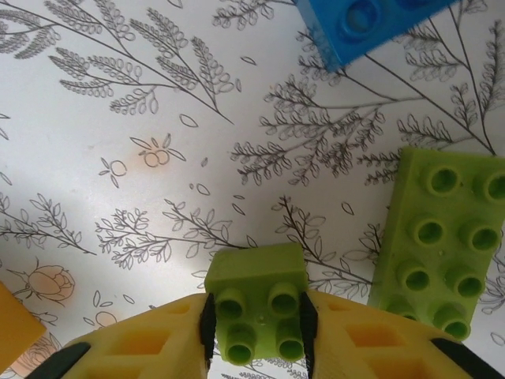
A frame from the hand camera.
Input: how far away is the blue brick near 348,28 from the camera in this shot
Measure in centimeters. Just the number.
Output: 7.1
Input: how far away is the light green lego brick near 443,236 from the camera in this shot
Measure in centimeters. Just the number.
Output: 9.0
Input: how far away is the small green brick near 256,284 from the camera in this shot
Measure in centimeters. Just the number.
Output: 9.0
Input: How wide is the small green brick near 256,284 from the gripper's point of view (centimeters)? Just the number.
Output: 2.4
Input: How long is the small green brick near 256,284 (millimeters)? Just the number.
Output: 35
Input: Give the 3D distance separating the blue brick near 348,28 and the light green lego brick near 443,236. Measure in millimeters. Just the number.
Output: 64
